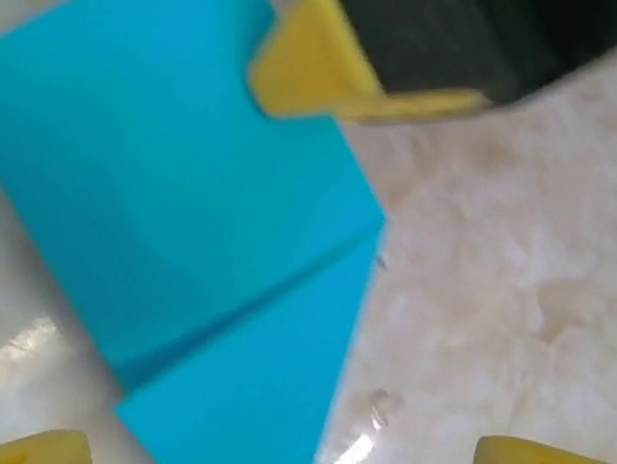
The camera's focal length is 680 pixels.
Q1. The spot at (94, 153) further away than the spot at (392, 124)? Write 1 for yes and 0 for no.
A1. 0

Q2. Depth estimate for the spot at (452, 264), please.
A2. Looks like 11.6 inches.

Q3. For my depth test, please say which of the spot at (559, 213) and the spot at (325, 165) is the farther object.
A3. The spot at (559, 213) is farther.

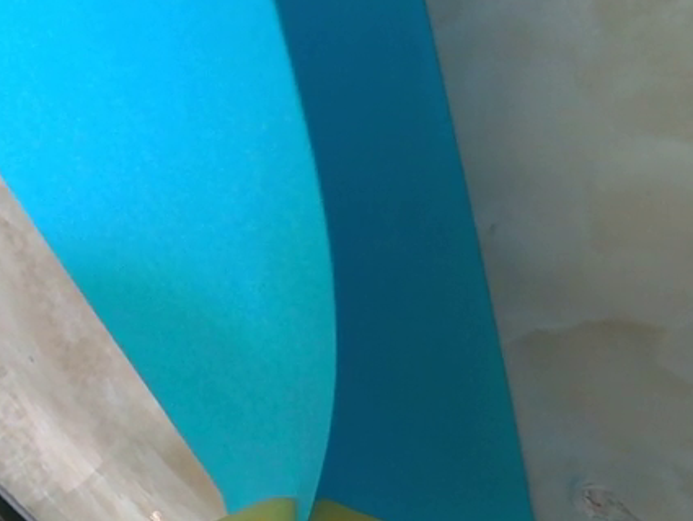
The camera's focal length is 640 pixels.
Q4. Depth estimate for the spot at (636, 110), please.
A4. Looks like 2.7 inches.

